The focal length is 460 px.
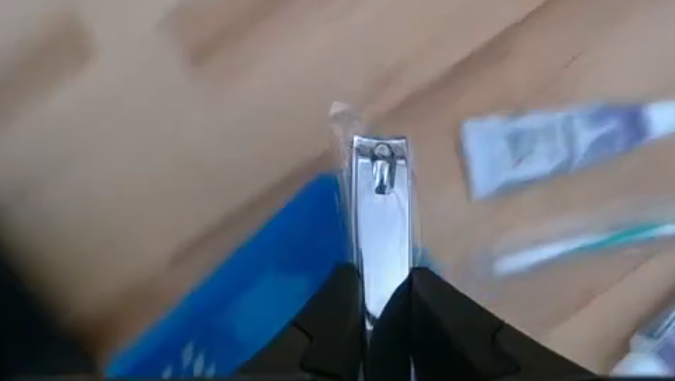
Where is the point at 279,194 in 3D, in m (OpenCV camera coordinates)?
(-0.027, 0.002, 0.214)

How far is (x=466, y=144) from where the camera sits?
0.218m

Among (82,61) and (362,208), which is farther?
(82,61)

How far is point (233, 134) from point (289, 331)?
15.2 cm

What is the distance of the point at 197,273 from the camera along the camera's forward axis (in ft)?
0.696

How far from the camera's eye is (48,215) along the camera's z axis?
0.206 m

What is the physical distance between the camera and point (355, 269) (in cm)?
10.3

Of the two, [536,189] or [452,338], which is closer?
[452,338]

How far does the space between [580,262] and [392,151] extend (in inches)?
6.40

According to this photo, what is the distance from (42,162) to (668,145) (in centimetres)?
30.1

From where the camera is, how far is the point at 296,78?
212 mm

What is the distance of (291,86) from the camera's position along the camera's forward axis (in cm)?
21.2

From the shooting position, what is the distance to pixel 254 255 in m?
0.212

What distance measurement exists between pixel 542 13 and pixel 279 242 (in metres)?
0.166

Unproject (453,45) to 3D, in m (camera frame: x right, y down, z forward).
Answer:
(0.055, -0.068, 0.217)

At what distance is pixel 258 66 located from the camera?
21.1cm

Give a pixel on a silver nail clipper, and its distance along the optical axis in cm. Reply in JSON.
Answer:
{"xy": [381, 222], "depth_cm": 10.8}

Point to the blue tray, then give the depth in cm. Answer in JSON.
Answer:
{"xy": [242, 300], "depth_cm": 21.1}

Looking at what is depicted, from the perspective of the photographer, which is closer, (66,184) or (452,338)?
(452,338)
